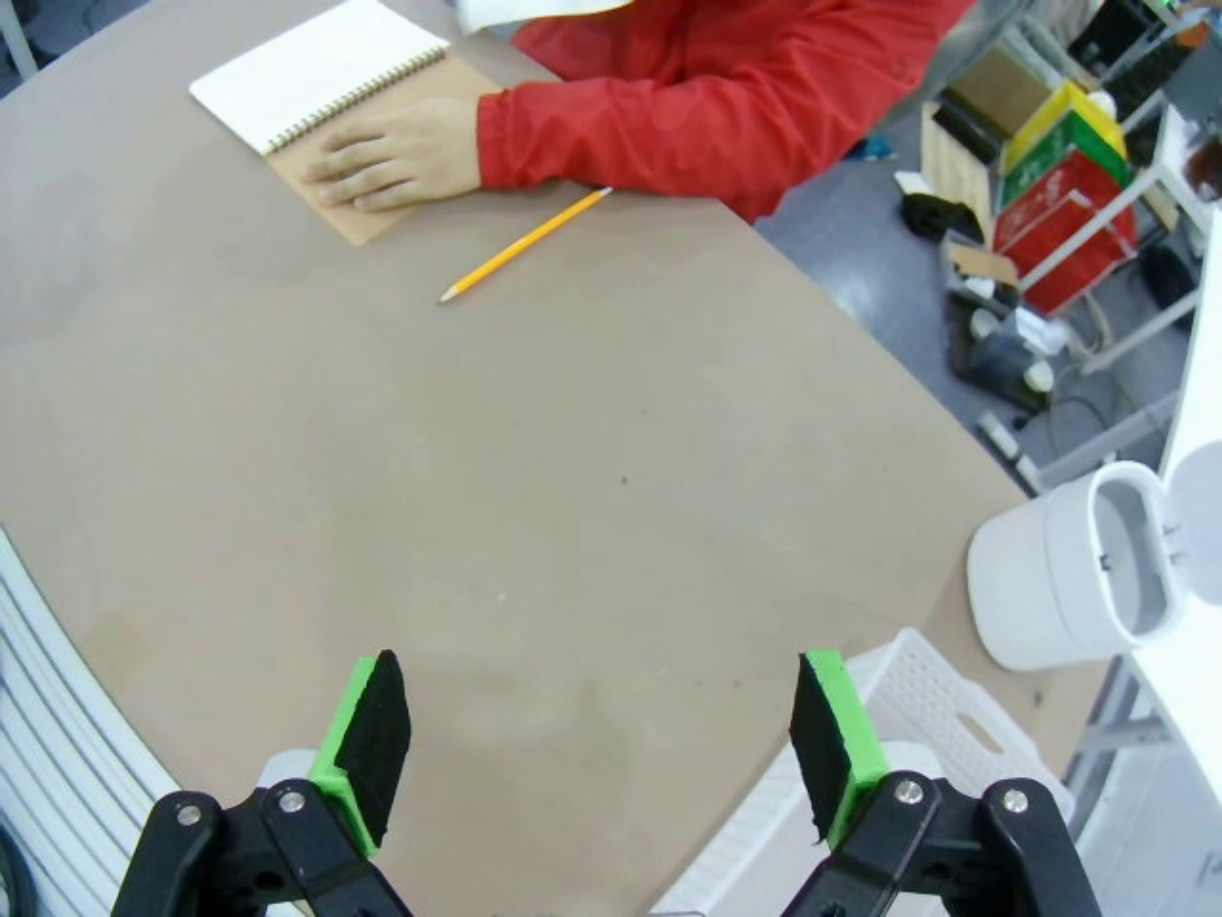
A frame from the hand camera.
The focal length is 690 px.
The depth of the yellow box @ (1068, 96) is one thousand seven hundred forty millimetres.
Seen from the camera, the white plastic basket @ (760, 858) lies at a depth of three hundred ninety-four millimetres.
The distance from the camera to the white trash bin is three hundred seventy-nine millimetres.
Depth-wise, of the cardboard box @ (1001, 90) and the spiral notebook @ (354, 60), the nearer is the spiral notebook.
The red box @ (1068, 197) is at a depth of one thousand six hundred thirteen millimetres.
